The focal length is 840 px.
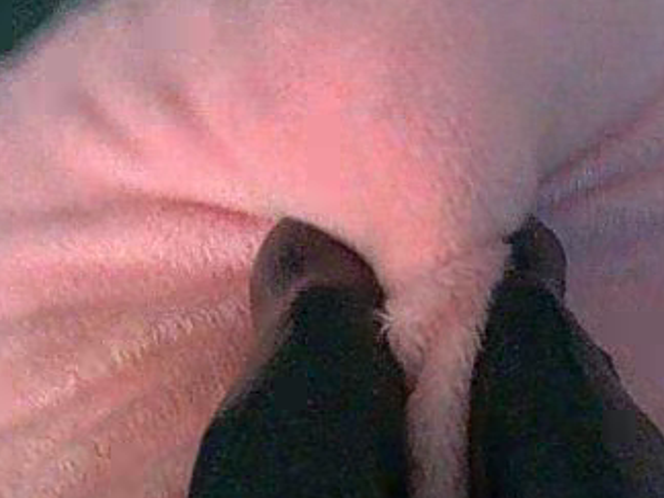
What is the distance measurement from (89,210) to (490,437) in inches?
2.93

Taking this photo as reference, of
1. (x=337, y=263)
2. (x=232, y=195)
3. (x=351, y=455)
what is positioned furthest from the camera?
(x=232, y=195)

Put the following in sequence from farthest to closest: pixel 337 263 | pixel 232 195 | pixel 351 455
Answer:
pixel 232 195 > pixel 337 263 > pixel 351 455

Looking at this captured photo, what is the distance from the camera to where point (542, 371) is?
0.213 ft

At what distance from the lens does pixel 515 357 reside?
0.067m

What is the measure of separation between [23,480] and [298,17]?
6.4cm

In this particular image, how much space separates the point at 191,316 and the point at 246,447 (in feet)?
0.152

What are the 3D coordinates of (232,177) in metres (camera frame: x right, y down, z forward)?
(-0.012, -0.009, 0.103)

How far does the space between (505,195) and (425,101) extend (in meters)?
0.014

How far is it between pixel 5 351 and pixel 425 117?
0.224 feet

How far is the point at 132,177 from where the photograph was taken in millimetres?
114

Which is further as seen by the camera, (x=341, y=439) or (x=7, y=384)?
(x=7, y=384)

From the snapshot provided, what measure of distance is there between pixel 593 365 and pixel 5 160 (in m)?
0.100

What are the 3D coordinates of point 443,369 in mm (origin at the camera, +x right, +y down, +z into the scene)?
(9, 10, 70)

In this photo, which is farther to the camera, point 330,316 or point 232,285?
point 232,285

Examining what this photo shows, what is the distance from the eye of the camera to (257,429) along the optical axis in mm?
63

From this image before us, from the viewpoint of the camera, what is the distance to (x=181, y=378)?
0.102 meters

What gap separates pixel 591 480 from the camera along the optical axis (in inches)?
2.28

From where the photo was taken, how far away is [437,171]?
81 mm

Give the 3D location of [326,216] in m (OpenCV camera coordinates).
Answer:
(-0.001, -0.004, 0.090)

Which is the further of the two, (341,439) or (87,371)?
(87,371)

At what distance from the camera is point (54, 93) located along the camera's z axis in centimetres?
13.1

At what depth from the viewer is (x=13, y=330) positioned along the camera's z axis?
117mm
